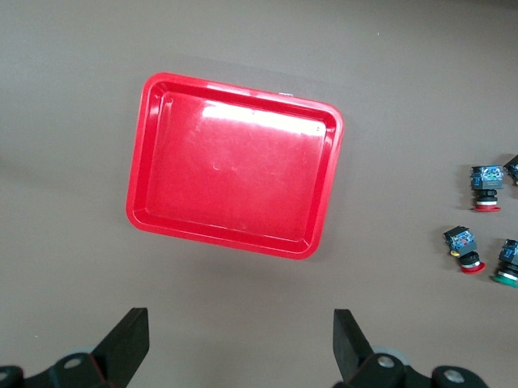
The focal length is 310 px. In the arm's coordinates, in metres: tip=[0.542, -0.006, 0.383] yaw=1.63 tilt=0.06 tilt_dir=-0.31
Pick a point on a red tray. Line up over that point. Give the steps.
Red tray: at (235, 165)
Where the gripper would land: (260, 201)
Gap right in the picture ≈ -0.042 m
Gap up in the picture ≈ 0.063 m
Picture right, in the arm's axes = (cos(yaw), sin(yaw)) = (cos(1.63), sin(1.63)) = (-0.059, 0.998)
Picture up, in the arm's axes = (-sin(yaw), cos(yaw)) = (-0.998, -0.059)
Move = gap right * picture right + gap up * picture up = -0.042 * (-0.059, 0.998) + 0.063 * (-0.998, -0.059) = (-0.060, -0.046) m
New position = tip + move = (0.542, -0.006) + (-0.060, -0.046) = (0.482, -0.052) m
Distance to move = sqrt((-0.060)^2 + (-0.046)^2) = 0.076 m
Lined up before the move (within 0.02 m)? 0.076 >= 0.02, so no
